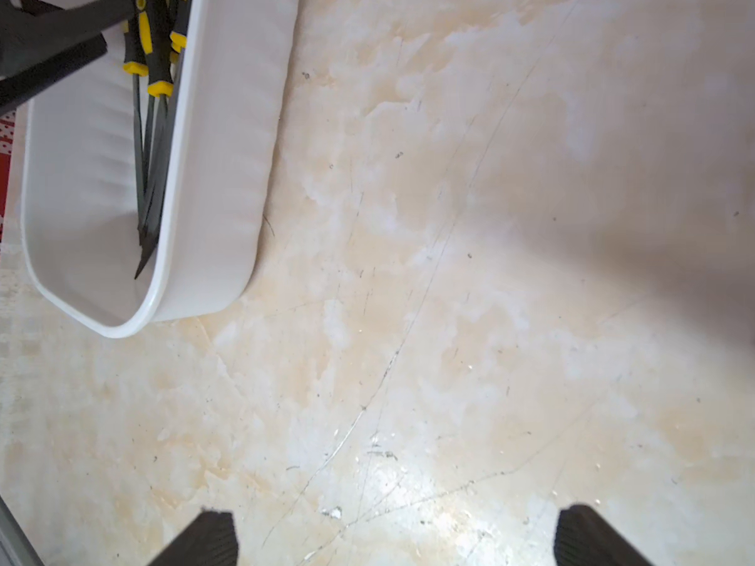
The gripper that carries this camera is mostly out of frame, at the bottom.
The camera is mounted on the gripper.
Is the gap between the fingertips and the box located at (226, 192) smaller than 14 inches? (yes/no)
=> Yes
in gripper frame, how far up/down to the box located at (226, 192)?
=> 1.6 inches up
